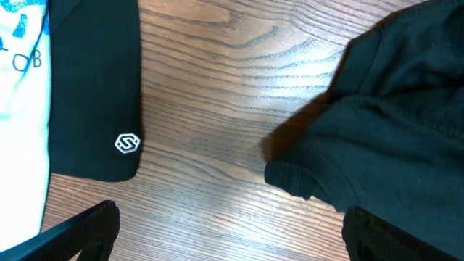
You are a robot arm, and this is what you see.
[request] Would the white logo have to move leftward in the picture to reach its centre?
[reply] No.
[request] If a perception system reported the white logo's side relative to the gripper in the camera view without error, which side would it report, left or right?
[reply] Left.
